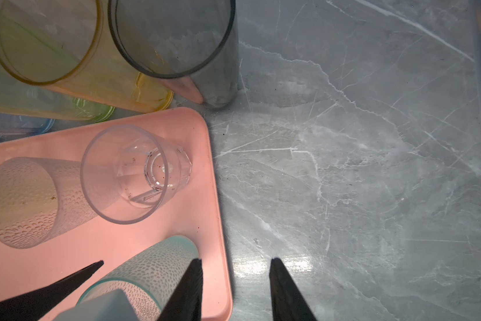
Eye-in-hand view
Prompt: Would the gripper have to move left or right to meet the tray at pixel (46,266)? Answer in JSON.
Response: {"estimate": "left"}

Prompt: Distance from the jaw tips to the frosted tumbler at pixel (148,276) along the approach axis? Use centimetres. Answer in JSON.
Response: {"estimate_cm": 4}

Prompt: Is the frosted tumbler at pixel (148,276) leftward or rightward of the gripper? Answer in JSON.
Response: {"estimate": "left"}

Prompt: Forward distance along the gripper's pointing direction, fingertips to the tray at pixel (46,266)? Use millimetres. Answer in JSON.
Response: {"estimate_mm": 122}

